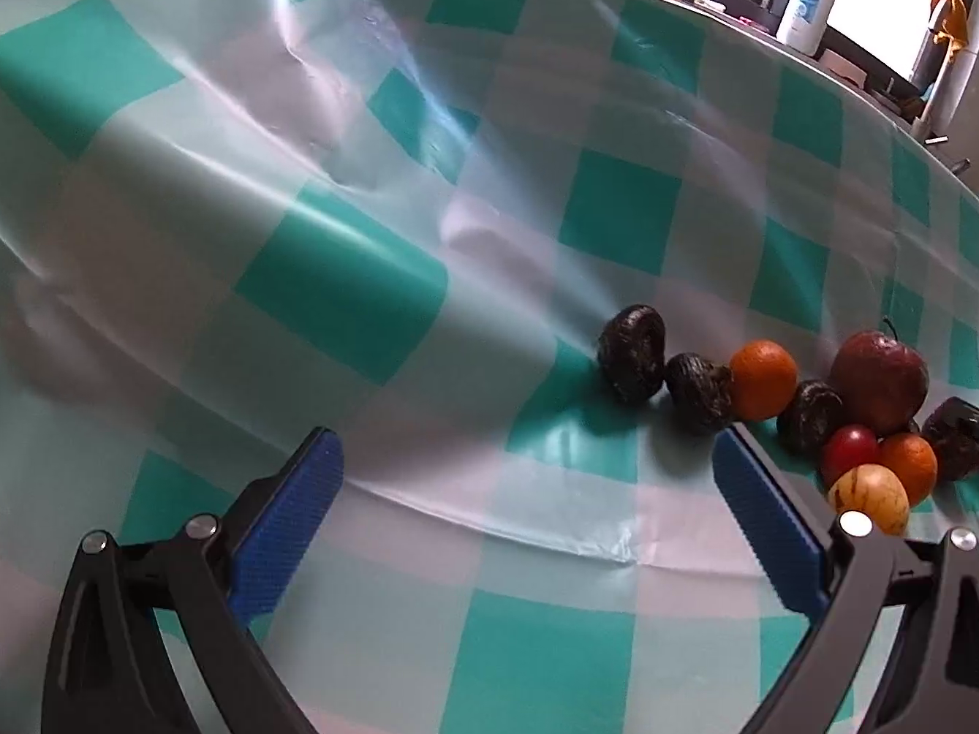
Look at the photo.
- in the frame, does the dark wrinkled fruit at x=631, y=346 sit left or right of the brown fruit at x=879, y=376?
A. left
B. right
- A. left
- Moving the dark wrinkled fruit at x=631, y=346 toward the red tomato at x=850, y=449: is that a move to the left or to the right in this view?
A. left
B. right
- B. right
- To be horizontally centred in the wrist-camera photo, does the orange at x=765, y=376 need to move right or left?
A. left
B. right
- A. left
